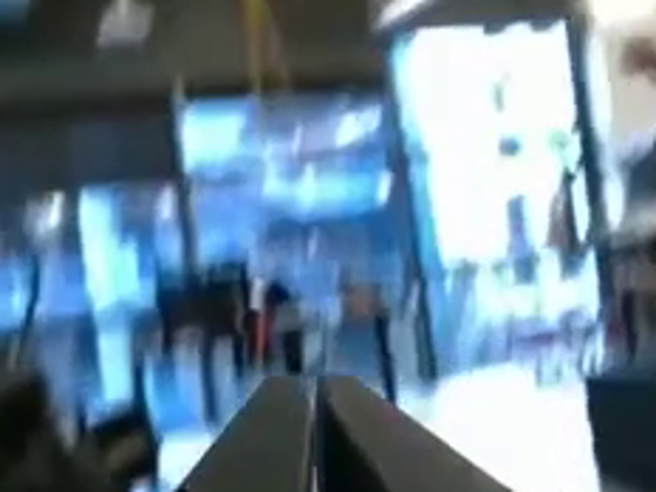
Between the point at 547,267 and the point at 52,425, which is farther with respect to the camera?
the point at 547,267

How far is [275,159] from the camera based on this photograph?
4.782m

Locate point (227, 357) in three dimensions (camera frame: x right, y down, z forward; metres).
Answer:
(-0.513, 0.563, 4.607)

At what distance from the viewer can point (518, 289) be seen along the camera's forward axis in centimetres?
472.2

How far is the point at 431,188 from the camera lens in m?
4.774

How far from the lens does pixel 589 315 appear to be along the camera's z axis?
15.317ft

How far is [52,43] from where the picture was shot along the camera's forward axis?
15.166ft

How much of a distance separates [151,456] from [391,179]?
13.979 ft

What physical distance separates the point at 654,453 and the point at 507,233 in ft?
4.613

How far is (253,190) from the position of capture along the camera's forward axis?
4.749 meters

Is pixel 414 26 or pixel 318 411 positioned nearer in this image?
pixel 318 411

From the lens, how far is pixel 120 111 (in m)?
4.656

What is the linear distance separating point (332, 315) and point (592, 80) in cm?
174.3

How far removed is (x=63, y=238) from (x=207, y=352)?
91.6 centimetres

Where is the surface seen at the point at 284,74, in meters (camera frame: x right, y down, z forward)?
(-0.239, -0.889, 4.833)

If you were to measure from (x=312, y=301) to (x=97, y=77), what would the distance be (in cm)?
158.5

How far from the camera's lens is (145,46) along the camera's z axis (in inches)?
185.46

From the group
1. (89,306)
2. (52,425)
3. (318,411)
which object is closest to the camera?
(318,411)

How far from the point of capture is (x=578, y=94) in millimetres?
4796

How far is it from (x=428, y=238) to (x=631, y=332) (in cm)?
108.1

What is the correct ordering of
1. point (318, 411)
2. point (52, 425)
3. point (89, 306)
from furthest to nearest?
1. point (89, 306)
2. point (52, 425)
3. point (318, 411)

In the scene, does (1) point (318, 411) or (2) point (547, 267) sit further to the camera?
(2) point (547, 267)

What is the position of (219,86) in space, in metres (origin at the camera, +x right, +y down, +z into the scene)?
(-0.572, -0.825, 4.765)
